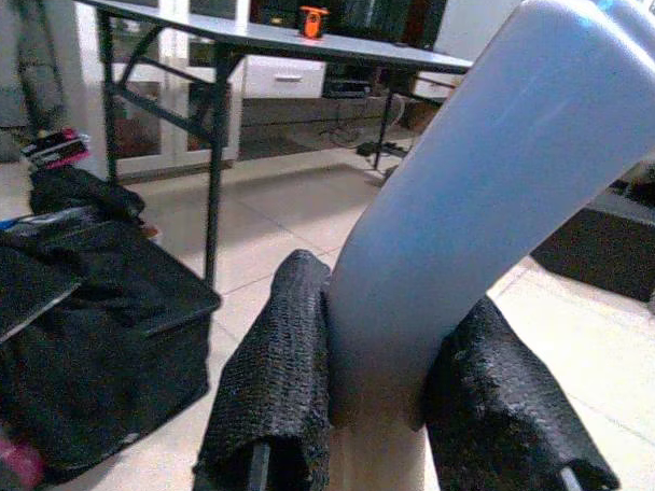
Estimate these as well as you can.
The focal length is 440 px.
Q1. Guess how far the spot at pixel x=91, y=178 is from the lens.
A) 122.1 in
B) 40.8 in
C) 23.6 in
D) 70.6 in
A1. B

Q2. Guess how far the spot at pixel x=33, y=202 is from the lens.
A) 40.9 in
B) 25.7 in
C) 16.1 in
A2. A

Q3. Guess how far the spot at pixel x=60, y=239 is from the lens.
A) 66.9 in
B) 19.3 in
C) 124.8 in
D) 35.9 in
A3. D

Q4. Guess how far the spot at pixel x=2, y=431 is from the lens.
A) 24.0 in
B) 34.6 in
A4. A

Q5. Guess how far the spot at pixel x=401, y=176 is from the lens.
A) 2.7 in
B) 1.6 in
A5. A

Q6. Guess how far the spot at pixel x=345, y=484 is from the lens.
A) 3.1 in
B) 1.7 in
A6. A

